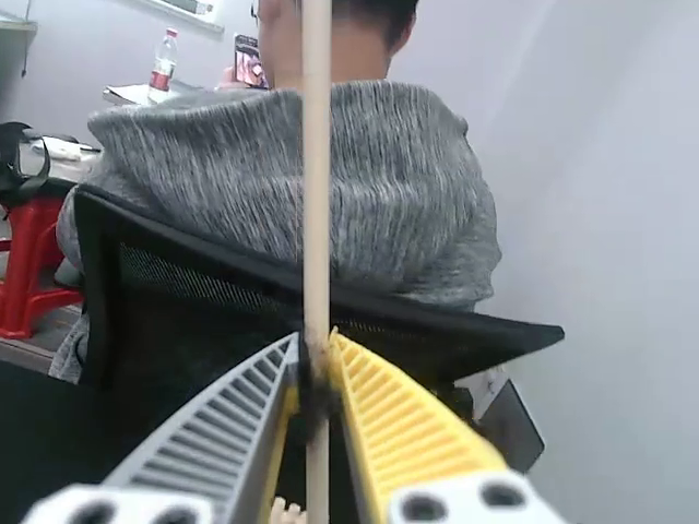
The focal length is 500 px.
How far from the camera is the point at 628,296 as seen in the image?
1191mm

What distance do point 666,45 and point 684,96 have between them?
21.5 centimetres

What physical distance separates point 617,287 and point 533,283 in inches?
13.96

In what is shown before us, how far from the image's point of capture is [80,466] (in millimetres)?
374

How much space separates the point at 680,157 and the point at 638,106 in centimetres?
26.4

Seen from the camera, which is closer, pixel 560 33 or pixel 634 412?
pixel 634 412

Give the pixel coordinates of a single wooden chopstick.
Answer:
(316, 164)

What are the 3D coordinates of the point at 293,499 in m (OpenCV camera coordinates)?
(-0.037, 0.202, 0.415)

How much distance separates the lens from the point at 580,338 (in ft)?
4.232

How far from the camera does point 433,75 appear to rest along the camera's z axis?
1.747m

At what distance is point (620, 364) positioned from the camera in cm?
113.8

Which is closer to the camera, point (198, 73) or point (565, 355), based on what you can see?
point (565, 355)

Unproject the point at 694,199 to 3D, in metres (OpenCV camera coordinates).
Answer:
(0.799, -0.128, 1.112)

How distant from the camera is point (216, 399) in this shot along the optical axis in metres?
0.100

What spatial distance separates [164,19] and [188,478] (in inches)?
86.37

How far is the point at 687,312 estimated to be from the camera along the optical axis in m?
1.031

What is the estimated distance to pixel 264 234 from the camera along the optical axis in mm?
408

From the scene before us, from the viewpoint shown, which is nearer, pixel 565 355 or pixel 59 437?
pixel 59 437
